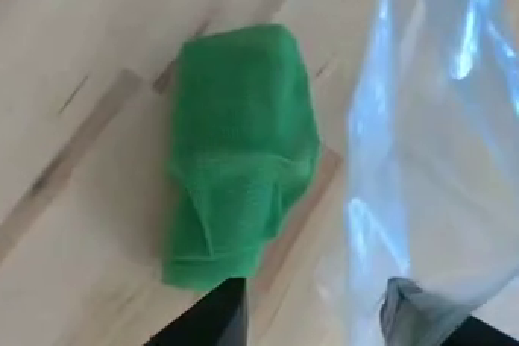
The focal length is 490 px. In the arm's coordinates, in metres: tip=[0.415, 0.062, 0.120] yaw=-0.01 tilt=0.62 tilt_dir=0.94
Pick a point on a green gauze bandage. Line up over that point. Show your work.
Green gauze bandage: at (245, 131)
Where the gripper would land: (186, 288)
Error right in the picture ≈ 0.013 m
Error up in the picture ≈ 0.065 m
Picture right, in the arm's axes = (cos(yaw), sin(yaw)) = (cos(-0.01), sin(-0.01)) = (1.000, -0.010)
Picture up, in the arm's axes = (-sin(yaw), cos(yaw)) = (0.010, 1.000)
Move = error right · picture right + error up · picture up = 0.013 · (1.000, -0.010) + 0.065 · (0.010, 1.000) = (0.014, 0.065) m
New position = tip + move = (0.415, 0.062) + (0.014, 0.065) = (0.429, 0.127) m
Length of the move = √(0.014² + 0.065²) = 0.066 m
Lined up before the move (within 0.02 m)? 0.066 ≥ 0.02, so no
